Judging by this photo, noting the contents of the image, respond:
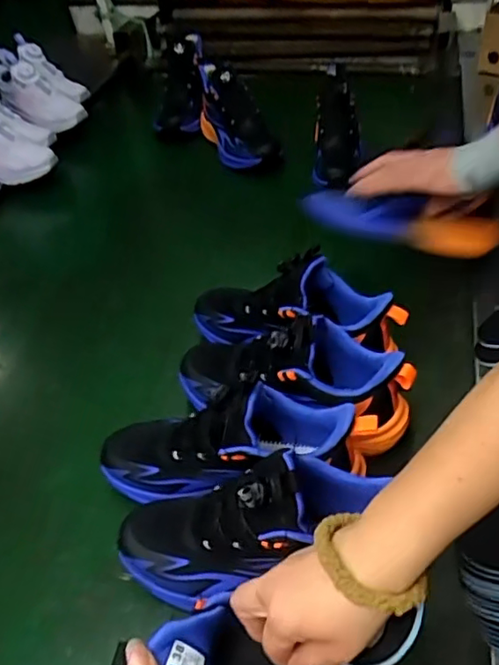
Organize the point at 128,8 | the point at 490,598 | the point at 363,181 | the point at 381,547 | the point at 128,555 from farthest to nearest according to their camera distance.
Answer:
the point at 128,8 > the point at 363,181 > the point at 128,555 > the point at 490,598 > the point at 381,547

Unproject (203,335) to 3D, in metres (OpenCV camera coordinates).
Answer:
(-0.054, 0.006, 0.740)

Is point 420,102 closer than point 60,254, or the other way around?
point 60,254

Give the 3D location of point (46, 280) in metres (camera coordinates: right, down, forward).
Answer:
(-0.320, -0.080, 0.995)

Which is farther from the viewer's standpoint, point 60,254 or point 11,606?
point 60,254

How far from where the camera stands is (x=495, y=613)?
0.409 metres

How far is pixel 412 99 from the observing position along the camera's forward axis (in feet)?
4.200

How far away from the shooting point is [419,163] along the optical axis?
2.132 feet

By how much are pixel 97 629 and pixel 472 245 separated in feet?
1.950

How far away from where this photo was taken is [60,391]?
2.439ft

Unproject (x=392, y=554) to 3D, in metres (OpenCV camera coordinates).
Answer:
(0.075, 0.117, 0.297)

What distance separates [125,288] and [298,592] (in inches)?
25.66

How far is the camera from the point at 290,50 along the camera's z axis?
1.405 m

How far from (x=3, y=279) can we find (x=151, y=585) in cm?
64.0

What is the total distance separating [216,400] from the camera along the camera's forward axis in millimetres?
525

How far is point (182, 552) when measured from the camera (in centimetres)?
49.8

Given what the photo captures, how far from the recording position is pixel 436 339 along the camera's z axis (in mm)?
726

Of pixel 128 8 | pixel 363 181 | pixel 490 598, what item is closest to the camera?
pixel 490 598

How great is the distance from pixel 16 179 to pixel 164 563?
2.555 feet

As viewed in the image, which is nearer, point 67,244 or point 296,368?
point 296,368

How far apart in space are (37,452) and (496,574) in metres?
0.496

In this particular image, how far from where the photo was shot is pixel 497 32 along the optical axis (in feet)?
3.482

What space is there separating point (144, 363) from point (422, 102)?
2.918 ft
